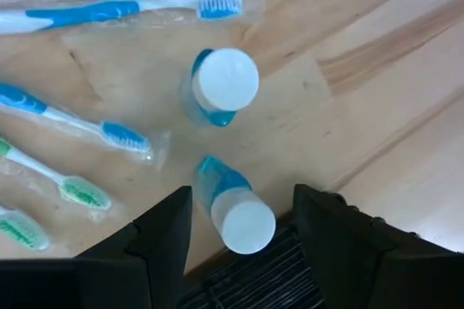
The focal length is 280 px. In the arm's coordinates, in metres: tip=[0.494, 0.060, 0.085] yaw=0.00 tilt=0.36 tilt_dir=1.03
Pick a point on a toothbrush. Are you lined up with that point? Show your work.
Toothbrush: at (12, 21)
Where the gripper would land: (246, 197)
Gap right in the picture ≈ -0.117 m
Gap up in the picture ≈ 0.090 m
Picture right, in the arm's axes = (cos(yaw), sin(yaw)) = (cos(0.00), sin(0.00)) = (1.000, 0.000)
Picture up, in the arm's axes = (-sin(yaw), cos(yaw)) = (0.000, 1.000)
Move = gap right × picture right + gap up × picture up = -0.117 × (1.000, 0.000) + 0.090 × (0.000, 1.000) = (-0.117, 0.090) m
New position = tip + move = (0.494, 0.060) + (-0.117, 0.090) = (0.377, 0.150) m
Distance to move = √((-0.117)² + 0.090²) = 0.148 m
Lined up (within 0.02 m)? 0.148 ≥ 0.02, so no
